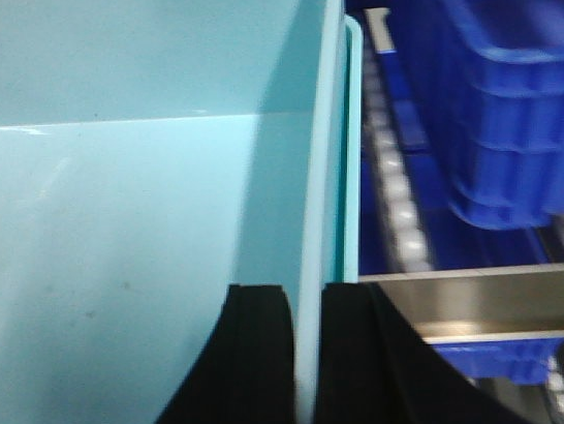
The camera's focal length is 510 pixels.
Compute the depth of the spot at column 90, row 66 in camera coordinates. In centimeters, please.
24.0
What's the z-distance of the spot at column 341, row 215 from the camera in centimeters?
20.0
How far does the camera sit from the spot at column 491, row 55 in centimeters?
34.1
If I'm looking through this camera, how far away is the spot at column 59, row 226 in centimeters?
24.4
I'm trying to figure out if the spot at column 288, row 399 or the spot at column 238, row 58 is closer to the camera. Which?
spot at column 288, row 399
